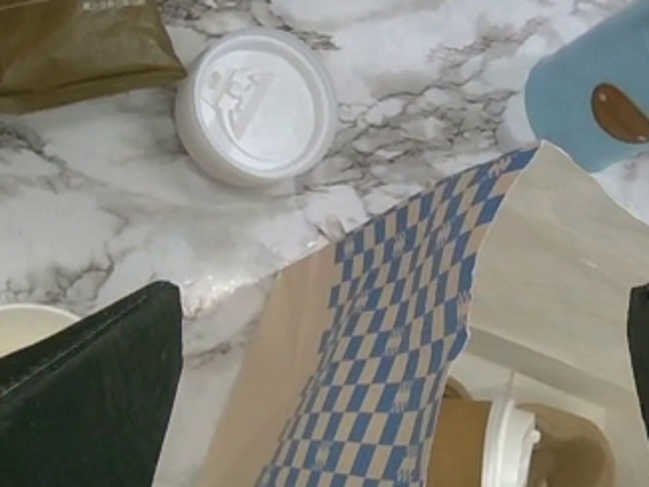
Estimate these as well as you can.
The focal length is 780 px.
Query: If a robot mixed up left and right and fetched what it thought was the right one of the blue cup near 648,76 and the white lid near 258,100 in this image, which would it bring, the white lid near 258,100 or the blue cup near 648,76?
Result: the white lid
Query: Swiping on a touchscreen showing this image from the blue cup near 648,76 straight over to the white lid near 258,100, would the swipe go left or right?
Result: left
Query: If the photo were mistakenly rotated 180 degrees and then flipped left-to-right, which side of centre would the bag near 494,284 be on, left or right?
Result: right
